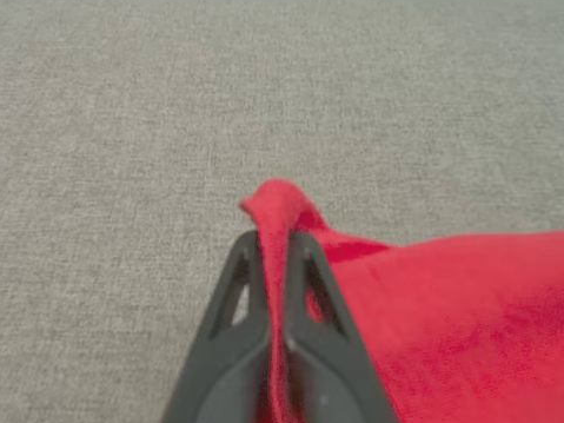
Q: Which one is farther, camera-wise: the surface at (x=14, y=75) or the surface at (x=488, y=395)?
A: The surface at (x=14, y=75)
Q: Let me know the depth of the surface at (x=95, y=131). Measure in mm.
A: ~210 mm
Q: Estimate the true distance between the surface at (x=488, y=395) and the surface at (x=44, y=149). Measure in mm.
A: ~162 mm
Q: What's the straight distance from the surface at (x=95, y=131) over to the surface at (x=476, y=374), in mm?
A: ~151 mm
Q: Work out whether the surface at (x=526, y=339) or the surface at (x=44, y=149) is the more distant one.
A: The surface at (x=44, y=149)
